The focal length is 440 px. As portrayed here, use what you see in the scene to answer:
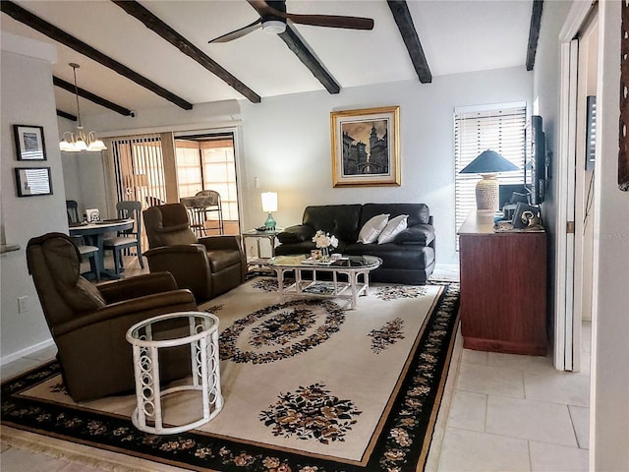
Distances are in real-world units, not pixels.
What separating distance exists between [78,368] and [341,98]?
4805 mm

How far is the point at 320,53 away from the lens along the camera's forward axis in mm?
5207

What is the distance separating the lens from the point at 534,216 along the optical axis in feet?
10.4

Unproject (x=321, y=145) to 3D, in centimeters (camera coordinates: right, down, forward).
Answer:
(11, -130, 637)

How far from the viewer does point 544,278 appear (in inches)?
115

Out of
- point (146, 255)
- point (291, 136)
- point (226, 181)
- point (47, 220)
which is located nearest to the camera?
point (47, 220)

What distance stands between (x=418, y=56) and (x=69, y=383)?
4.50 metres

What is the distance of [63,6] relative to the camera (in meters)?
4.49

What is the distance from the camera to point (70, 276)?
98.1 inches

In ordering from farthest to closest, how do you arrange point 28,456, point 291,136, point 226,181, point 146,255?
point 226,181
point 291,136
point 146,255
point 28,456

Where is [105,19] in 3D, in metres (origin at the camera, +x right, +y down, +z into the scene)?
(-2.24, -2.32, 4.75)

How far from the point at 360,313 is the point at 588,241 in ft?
6.54

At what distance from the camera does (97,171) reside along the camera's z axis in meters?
7.97

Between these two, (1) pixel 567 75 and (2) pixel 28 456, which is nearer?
(2) pixel 28 456

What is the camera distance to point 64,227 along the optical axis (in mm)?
3965

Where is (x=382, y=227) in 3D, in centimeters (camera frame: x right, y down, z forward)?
(84, -10, 546)

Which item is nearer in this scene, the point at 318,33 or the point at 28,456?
the point at 28,456

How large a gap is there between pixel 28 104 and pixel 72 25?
5.88 feet

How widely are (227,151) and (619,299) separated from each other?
31.1ft

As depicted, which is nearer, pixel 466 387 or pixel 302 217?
pixel 466 387

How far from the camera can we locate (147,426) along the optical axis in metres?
2.33

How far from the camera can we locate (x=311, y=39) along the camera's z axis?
490 cm

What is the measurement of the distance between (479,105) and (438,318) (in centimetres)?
301
